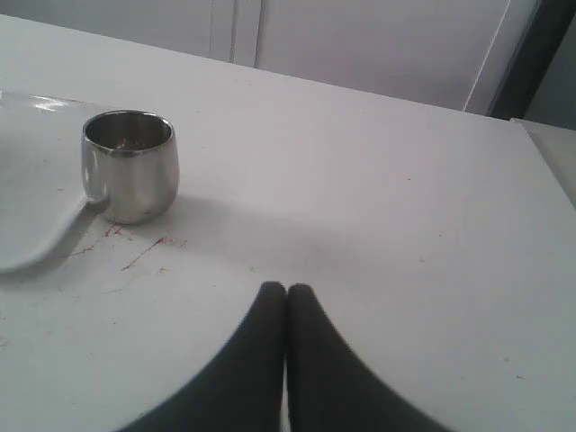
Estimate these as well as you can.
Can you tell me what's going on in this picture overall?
A mostly bare white tabletop fills the view, with a cup standing toward the left next to a flat, pale, rounded-edge item. A dark pointed shape, likely part of the gripper, juts in from the bottom edge.
Which is the more distant of the cup at (x=130, y=166) and pixel (x=278, y=18)? Reply in plain English.
Pixel (x=278, y=18) is farther.
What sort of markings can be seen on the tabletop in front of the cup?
Thin red streaks and smudges
What is the depth value of pixel (x=358, y=32)? Reply in plain English.
Somewhere near 102.1 centimetres.
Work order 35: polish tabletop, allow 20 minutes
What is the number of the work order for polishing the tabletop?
The work order number is 35.
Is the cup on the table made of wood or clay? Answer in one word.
Metal.
